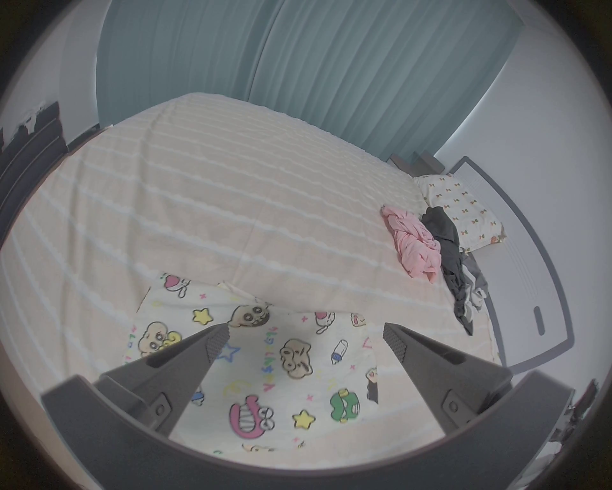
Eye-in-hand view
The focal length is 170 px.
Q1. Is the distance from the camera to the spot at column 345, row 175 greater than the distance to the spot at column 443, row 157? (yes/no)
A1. no

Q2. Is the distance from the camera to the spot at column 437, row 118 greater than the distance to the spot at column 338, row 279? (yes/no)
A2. yes

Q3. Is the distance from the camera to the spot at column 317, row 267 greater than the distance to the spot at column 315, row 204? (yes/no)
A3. no

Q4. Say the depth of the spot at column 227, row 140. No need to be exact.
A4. 45 cm

